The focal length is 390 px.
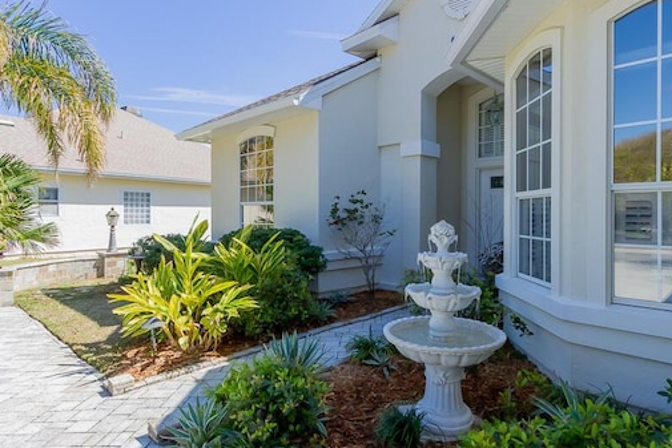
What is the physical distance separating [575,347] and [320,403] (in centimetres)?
246

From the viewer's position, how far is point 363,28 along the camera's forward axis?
9444 mm

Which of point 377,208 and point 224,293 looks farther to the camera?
point 377,208

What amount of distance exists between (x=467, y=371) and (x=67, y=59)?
1175 cm

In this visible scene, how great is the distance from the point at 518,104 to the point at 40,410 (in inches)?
251

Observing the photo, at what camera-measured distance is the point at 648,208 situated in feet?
10.8

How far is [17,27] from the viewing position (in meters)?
9.79

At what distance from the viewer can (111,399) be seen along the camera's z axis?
436 centimetres

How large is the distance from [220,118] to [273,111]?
7.56 feet

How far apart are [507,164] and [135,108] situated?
23.9 meters

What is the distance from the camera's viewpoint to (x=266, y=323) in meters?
6.01

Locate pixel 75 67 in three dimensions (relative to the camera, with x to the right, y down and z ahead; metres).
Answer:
(-6.64, -4.04, 10.46)

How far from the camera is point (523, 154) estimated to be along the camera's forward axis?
4906 mm

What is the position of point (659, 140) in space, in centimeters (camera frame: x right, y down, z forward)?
(279, -72, 319)

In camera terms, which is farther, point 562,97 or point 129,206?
point 129,206

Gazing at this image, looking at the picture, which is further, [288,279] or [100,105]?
[100,105]

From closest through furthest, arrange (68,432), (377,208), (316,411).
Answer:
(316,411), (68,432), (377,208)

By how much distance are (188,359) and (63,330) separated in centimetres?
310

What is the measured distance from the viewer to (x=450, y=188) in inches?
373

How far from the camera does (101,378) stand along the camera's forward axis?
491cm

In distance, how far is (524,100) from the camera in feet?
15.6

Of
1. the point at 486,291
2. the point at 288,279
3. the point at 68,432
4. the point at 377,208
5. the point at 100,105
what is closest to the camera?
the point at 68,432

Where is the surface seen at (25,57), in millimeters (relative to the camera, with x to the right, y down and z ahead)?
(-7354, -3984, 9814)
